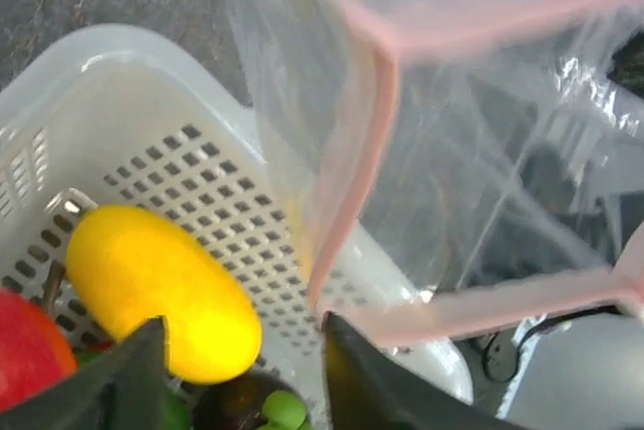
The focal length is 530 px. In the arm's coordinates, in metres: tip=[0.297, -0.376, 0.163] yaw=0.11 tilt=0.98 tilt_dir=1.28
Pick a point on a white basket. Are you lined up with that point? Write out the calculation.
White basket: at (114, 118)
Spot straight below the gripper: (148, 307)
Gap right in the picture: about -0.017 m
Gap up in the picture: about 0.073 m
Picture right, in the arm's axes = (cos(yaw), sin(yaw)) = (cos(0.11), sin(0.11)) = (0.994, 0.110)
Picture up, in the arm's axes = (-sin(yaw), cos(yaw)) = (-0.110, 0.994)
Move = gap right * picture right + gap up * picture up = -0.017 * (0.994, 0.110) + 0.073 * (-0.110, 0.994) = (-0.025, 0.071) m
Target = tip + move = (0.297, -0.376) + (-0.025, 0.071) = (0.272, -0.305) m
Length of the move = sqrt((-0.025)^2 + 0.071^2) = 0.075 m
Lined up (within 0.02 m)? 0.075 >= 0.02, so no
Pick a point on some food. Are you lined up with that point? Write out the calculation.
Food: at (138, 268)
Spot straight below the gripper: (148, 307)
Gap right in the picture: about -0.004 m
Gap up in the picture: about 0.017 m
Picture right, in the arm's axes = (cos(yaw), sin(yaw)) = (cos(0.11), sin(0.11)) = (0.994, 0.110)
Picture up, in the arm's axes = (-sin(yaw), cos(yaw)) = (-0.110, 0.994)
Move = gap right * picture right + gap up * picture up = -0.004 * (0.994, 0.110) + 0.017 * (-0.110, 0.994) = (-0.006, 0.016) m
Target = tip + move = (0.297, -0.376) + (-0.006, 0.016) = (0.291, -0.360) m
Length of the move = sqrt((-0.006)^2 + 0.016^2) = 0.017 m
Lined up (within 0.02 m)? 0.017 < 0.02, so yes
